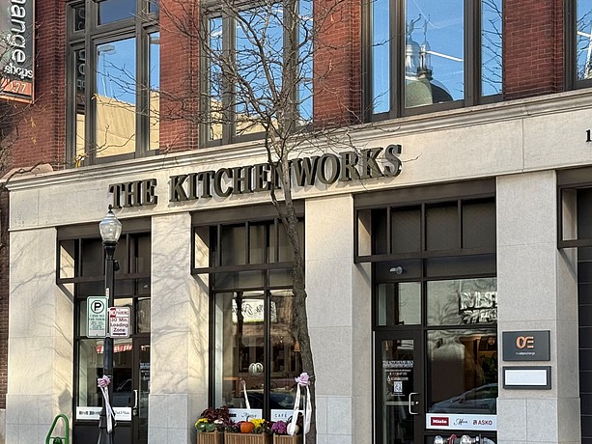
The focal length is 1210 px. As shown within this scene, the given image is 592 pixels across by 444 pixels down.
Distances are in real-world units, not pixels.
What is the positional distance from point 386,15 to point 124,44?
633 centimetres

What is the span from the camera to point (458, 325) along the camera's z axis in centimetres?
1921

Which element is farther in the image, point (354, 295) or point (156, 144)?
point (156, 144)

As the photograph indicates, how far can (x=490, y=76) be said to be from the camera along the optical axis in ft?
62.1

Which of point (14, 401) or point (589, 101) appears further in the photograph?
point (14, 401)

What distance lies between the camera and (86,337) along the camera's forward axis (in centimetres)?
2461

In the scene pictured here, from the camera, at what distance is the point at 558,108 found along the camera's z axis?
17600 mm

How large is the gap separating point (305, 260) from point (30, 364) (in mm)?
7265

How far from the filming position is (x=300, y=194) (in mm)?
20731

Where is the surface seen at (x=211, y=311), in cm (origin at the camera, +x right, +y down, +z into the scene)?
(-159, 167, 2257)

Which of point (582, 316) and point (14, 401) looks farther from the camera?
point (14, 401)

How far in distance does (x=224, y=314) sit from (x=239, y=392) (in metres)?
1.50

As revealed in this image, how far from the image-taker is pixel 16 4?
81.9ft

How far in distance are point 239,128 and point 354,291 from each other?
4017 mm

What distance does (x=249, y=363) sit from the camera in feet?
72.1

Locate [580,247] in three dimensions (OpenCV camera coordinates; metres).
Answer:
(4.15, 0.38, 17.75)

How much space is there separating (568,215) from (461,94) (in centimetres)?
276

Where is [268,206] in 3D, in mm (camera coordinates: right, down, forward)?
(-475, -278, 21308)

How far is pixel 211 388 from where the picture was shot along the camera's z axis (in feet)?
73.6

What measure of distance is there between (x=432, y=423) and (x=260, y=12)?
23.7 feet

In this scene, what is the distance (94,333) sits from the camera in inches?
785
